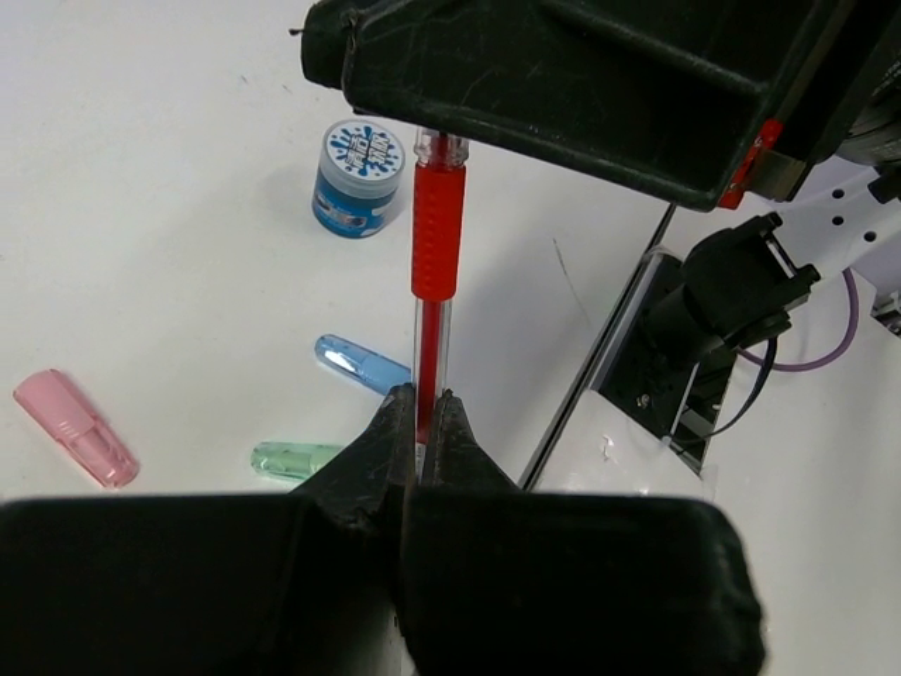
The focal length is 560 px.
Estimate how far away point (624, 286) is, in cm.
54.3
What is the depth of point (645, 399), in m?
0.475
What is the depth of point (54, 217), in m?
0.385
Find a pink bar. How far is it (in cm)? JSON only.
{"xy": [48, 395], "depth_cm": 32.6}
